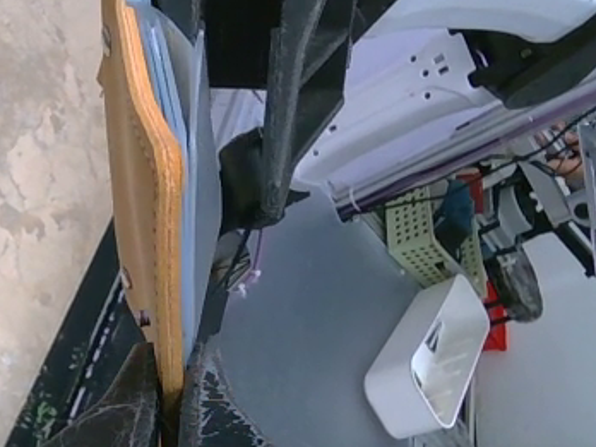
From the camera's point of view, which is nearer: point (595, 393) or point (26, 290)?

point (26, 290)

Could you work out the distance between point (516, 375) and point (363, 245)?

228 cm

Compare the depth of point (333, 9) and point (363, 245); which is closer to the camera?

point (333, 9)

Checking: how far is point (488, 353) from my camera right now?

326 cm

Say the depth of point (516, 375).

308 cm

